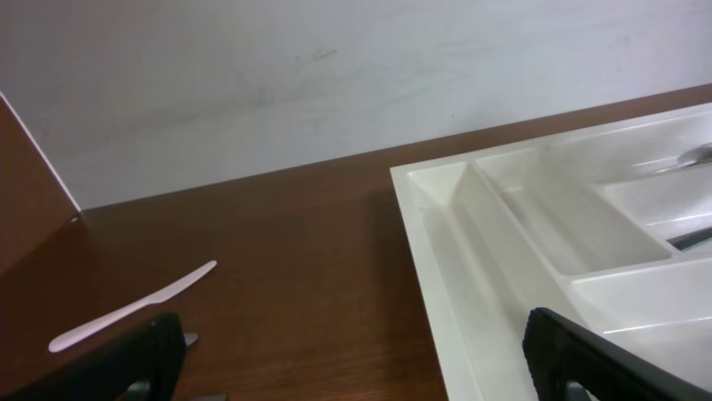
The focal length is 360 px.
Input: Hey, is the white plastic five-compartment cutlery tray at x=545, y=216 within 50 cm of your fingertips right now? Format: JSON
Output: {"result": true}
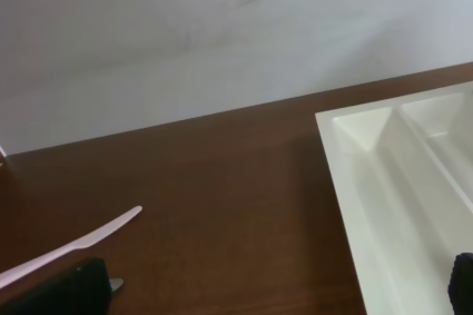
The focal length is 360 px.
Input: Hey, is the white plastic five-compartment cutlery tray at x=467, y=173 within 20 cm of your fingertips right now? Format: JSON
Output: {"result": false}
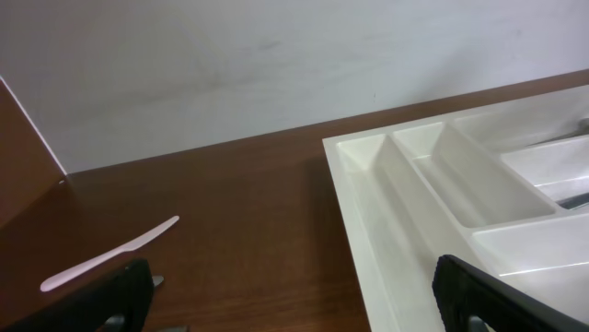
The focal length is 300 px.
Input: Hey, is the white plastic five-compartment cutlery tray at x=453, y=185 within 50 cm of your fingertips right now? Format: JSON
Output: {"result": true}
